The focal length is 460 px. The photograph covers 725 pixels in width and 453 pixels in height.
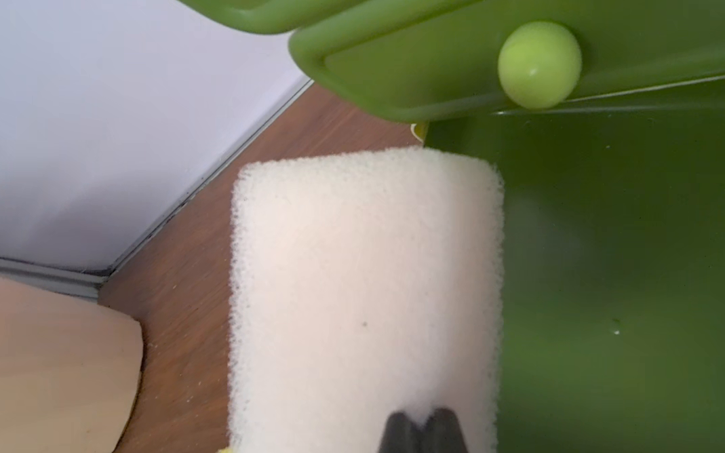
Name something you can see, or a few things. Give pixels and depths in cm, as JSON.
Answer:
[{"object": "sponge", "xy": [361, 306], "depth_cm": 11.0}, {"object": "bare drawer", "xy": [719, 300], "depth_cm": 17.8}]

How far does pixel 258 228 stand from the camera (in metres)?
0.128

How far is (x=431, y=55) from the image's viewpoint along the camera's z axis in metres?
0.145

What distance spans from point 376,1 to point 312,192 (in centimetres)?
5.3

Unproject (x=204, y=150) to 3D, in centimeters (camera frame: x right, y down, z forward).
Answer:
(-17.9, -8.3, 53.6)

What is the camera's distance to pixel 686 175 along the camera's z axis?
19.2 centimetres

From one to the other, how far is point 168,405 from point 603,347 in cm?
43.2

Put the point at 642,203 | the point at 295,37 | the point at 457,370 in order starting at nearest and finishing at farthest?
the point at 457,370
the point at 295,37
the point at 642,203

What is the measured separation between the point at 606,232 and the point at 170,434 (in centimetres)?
43.4

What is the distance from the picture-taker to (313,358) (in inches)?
4.68

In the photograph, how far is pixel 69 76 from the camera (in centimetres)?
44.6

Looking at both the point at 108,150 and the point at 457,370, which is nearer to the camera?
the point at 457,370

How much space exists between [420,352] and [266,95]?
0.422 metres

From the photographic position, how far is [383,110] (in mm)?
195

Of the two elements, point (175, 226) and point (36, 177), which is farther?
point (175, 226)

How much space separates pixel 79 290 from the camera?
728 mm

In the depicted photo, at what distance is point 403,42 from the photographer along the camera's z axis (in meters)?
0.140

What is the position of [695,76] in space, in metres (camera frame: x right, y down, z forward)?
(0.099, -0.041, 0.124)
